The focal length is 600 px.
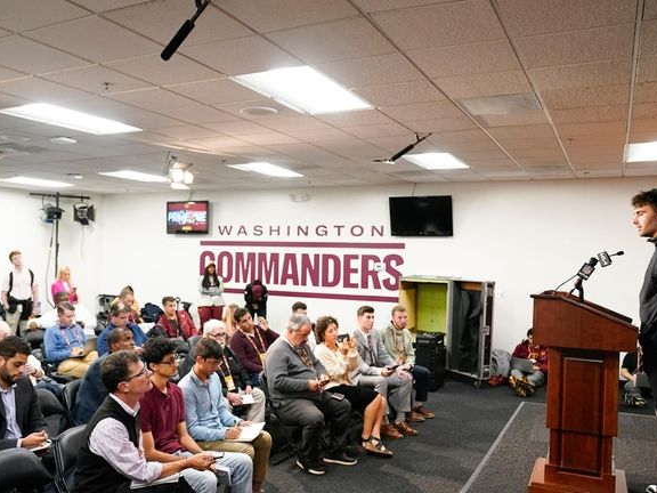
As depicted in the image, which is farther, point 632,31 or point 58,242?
point 58,242

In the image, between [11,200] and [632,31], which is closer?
[632,31]

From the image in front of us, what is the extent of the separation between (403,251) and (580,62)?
6.72 m

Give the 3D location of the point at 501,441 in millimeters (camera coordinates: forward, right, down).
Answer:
(5143, 1442, 1630)

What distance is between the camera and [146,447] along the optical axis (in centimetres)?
312

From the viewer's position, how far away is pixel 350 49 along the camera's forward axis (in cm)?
337

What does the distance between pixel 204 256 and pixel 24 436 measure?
847cm

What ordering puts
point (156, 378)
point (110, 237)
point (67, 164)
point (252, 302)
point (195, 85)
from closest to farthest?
point (156, 378)
point (195, 85)
point (67, 164)
point (252, 302)
point (110, 237)

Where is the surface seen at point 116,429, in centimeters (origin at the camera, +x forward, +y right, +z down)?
(274, -98, 85)

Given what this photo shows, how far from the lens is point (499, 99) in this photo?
4.49m

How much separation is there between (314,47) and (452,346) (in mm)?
6266

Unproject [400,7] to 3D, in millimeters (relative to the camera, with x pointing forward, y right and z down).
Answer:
(2794, 331, -1100)

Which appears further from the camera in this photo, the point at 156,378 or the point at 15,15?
the point at 156,378

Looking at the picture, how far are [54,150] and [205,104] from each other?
3169 mm

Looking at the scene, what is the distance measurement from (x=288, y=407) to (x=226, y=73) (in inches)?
103

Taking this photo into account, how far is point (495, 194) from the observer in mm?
9562

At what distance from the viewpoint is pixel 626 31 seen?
3.08m

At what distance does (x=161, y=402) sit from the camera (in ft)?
11.0

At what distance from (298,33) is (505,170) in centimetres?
576

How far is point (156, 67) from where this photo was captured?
145 inches

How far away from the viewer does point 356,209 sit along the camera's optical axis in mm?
10556

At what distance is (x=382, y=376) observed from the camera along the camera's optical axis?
19.3 feet

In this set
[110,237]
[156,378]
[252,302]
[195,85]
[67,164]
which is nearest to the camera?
[156,378]
